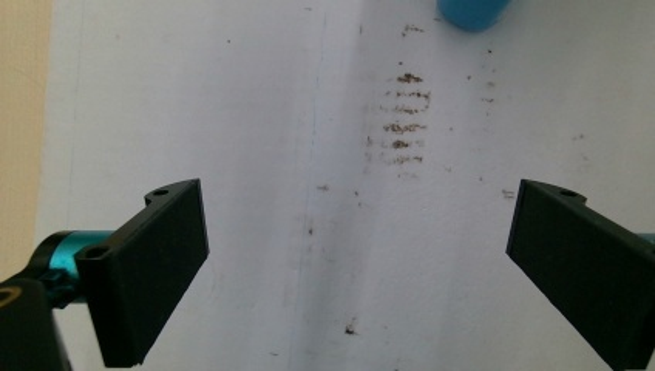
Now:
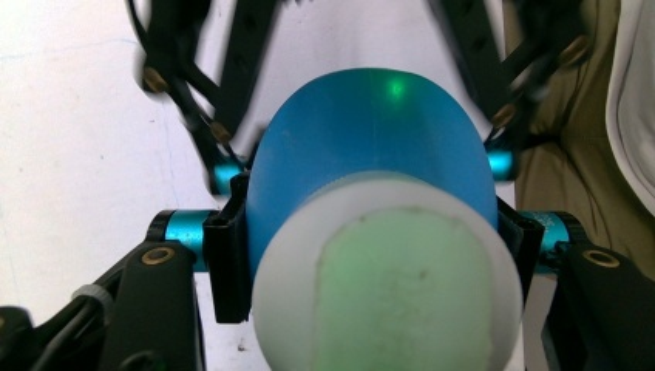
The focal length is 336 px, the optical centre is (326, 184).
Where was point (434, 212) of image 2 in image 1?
out of view
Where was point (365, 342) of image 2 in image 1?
out of view
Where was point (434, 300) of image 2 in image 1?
out of view
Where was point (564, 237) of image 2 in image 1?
on the gripper
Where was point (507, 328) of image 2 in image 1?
out of view
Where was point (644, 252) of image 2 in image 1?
out of view
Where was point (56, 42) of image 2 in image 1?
out of view
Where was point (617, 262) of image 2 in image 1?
on the gripper
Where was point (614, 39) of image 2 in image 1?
out of view
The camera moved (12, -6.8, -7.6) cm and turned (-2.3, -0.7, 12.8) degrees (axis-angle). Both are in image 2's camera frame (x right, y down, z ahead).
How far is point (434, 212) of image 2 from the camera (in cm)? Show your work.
Same point in image 1: out of view, so can't triangulate
Depth by eye ≈ 6.0 cm
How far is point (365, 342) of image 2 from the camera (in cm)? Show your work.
Same point in image 1: out of view, so can't triangulate
Depth by eye ≈ 5.7 cm
